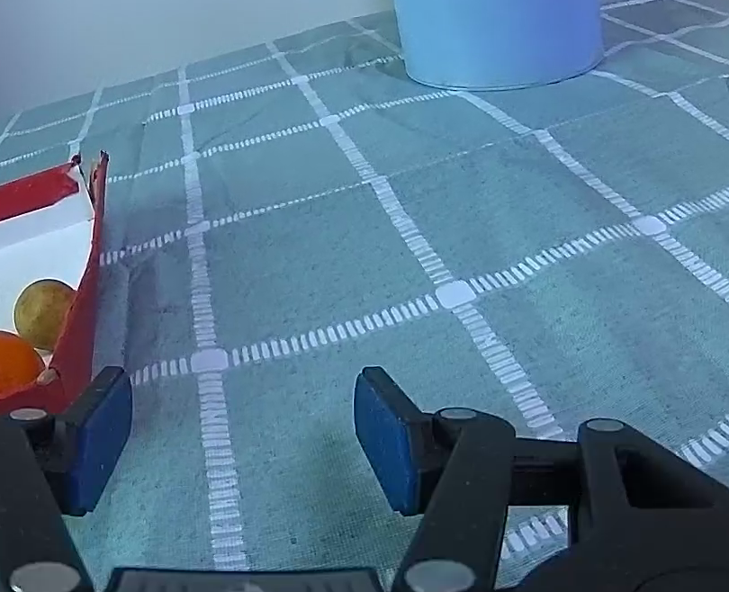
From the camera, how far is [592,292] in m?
0.229

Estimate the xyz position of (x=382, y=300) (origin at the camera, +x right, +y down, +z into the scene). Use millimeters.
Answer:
(7, 2, 249)

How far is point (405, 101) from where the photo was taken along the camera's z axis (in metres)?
0.424

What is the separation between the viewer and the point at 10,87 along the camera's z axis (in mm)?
1085

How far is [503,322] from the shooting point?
0.225 m

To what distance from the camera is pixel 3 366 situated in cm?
18.9

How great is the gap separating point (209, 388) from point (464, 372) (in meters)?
0.084

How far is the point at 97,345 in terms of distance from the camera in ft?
0.818

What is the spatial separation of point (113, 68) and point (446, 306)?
1.041 meters

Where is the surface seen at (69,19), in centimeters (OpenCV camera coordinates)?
(-50.5, -48.2, 102.3)

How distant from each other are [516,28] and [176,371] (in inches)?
11.89

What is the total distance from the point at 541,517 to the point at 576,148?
0.226 meters

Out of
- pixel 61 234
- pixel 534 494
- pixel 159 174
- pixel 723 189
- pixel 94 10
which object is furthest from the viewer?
pixel 94 10

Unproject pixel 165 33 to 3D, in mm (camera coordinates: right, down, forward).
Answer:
(-331, -446, 1048)

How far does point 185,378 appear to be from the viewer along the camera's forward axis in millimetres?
226

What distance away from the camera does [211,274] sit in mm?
282

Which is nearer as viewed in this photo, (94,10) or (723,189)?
(723,189)

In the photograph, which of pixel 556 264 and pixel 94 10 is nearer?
pixel 556 264

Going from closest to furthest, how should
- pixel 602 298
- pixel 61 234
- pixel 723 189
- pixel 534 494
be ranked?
pixel 534 494
pixel 602 298
pixel 723 189
pixel 61 234

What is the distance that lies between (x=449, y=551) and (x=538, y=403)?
13.2 centimetres

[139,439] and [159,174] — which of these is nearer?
[139,439]

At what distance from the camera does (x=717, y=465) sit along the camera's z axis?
157 millimetres

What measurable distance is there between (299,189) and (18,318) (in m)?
0.156
